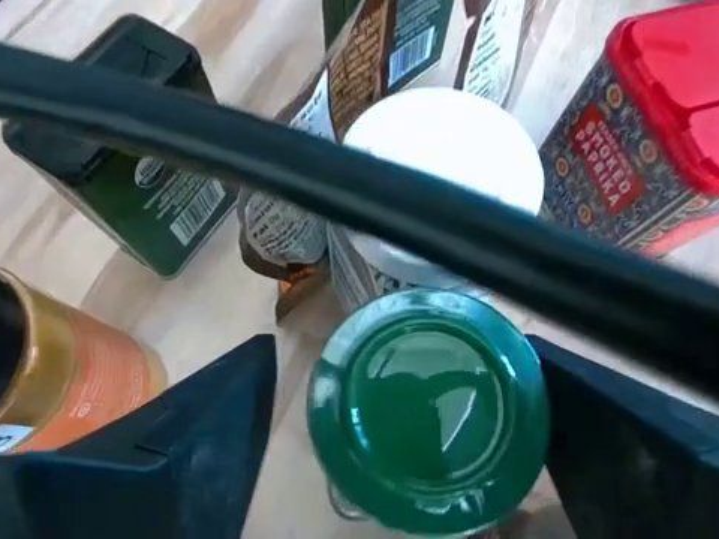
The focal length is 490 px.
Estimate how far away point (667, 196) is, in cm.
15.1
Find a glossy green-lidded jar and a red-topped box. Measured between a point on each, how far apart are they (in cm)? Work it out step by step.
Glossy green-lidded jar: pixel (430, 393), depth ≈ 8.6 cm
Red-topped box: pixel (682, 128), depth ≈ 14.1 cm
Offset across the image ≈ 10.5 cm
Depth offset = 14.1 - 8.6 = 5.5 cm
Straight-line distance = √(offset across the image² + depth offset²) = √(10.5² + 5.5²) = 11.9 cm
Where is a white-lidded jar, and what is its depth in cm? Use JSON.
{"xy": [442, 150], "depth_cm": 10.6}
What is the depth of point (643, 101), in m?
0.15
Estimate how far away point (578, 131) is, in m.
0.18
